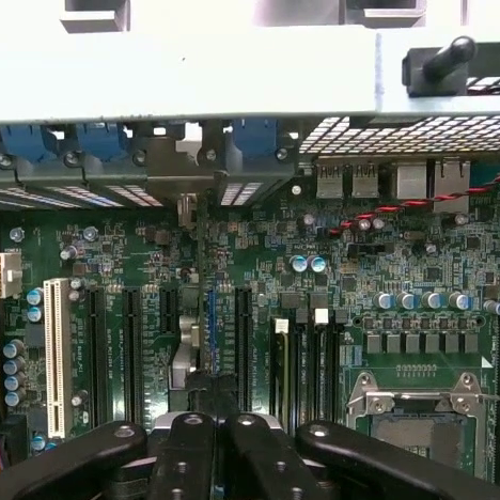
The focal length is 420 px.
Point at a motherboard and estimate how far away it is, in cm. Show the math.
Location: (362, 326)
Opposite edges: (6, 305), (499, 333)
Span in the image = sqrt((499 - 6)**2 + (333 - 305)**2) = 494 px
True span ~ 27.3 cm
Depth = focal length * true span / span in the image = 420 * 27.3 / 494 = 23.2 cm
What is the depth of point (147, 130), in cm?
12.1
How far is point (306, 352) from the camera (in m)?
0.229
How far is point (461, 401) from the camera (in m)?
0.223
